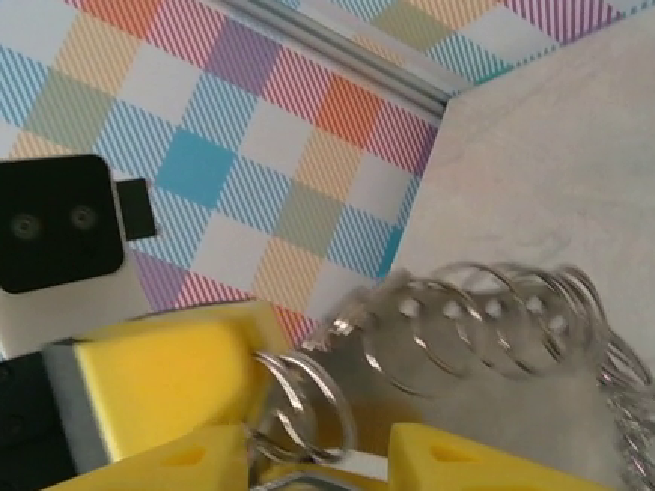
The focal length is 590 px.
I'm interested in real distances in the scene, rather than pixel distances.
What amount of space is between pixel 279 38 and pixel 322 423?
0.800 meters

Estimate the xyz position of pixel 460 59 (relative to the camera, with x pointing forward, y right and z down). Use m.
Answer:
(0.801, 0.179, -0.252)

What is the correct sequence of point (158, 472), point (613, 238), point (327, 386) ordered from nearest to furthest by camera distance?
point (158, 472)
point (327, 386)
point (613, 238)

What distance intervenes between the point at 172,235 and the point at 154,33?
274 millimetres

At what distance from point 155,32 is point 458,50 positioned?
0.407 metres

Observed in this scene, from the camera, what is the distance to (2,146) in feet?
2.343

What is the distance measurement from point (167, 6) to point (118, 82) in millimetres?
127

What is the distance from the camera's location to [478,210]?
685mm

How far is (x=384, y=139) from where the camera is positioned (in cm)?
90.4

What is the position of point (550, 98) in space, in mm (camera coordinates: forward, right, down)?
(641, 240, -159)

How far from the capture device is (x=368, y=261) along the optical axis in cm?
88.8

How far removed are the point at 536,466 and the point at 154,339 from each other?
0.078m

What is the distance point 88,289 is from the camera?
190 mm

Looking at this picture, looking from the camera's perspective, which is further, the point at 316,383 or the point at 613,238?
the point at 613,238

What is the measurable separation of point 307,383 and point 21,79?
75.2 centimetres

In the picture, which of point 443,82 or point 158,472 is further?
point 443,82

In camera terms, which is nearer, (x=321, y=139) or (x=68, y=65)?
(x=68, y=65)

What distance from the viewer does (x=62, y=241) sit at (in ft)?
0.607

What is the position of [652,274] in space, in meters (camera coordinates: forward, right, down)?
(0.438, 0.237, 0.021)

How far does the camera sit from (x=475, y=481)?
0.238 feet

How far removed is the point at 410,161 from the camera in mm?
921

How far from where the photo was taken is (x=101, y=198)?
19.2 centimetres

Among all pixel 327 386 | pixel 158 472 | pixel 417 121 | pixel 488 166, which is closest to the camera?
pixel 158 472
